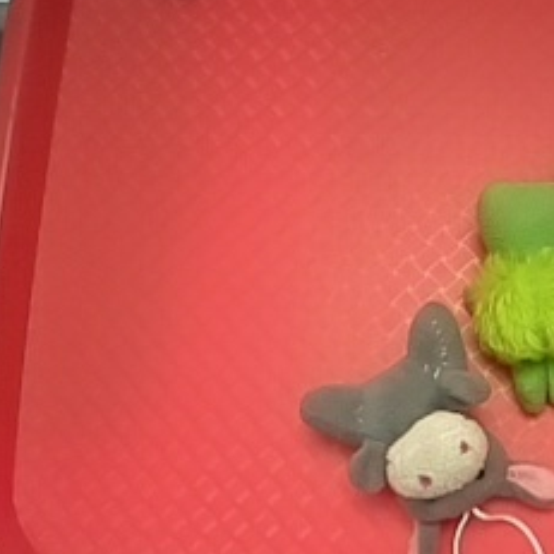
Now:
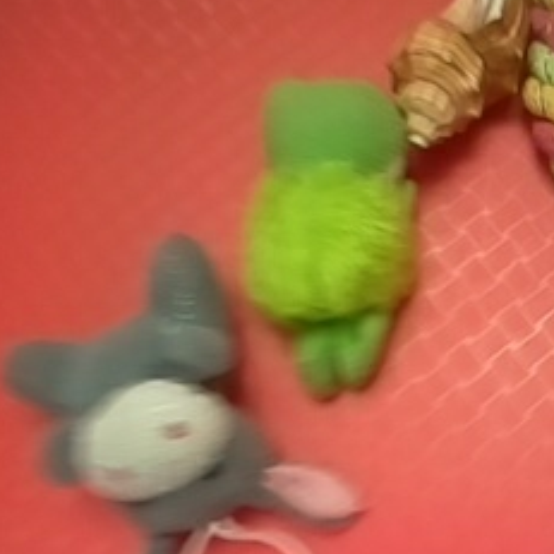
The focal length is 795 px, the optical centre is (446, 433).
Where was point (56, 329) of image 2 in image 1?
[318, 373]
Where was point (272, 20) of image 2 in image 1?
[455, 123]
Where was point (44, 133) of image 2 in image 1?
[285, 220]
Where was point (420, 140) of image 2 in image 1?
out of view
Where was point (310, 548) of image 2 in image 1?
[536, 522]
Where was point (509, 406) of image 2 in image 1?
out of view
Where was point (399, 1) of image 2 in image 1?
[552, 105]
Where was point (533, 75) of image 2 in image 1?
out of view
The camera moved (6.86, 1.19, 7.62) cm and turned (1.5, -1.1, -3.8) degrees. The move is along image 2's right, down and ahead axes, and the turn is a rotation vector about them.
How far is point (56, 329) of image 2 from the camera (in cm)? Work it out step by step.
Match in image 1: (318, 373)
Lens distortion: too large to triangulate
Depth by eye ≈ 21.7 cm
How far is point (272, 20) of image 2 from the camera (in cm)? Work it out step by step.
Match in image 1: (455, 123)
Lens distortion: too large to triangulate
Depth by eye ≈ 23.0 cm
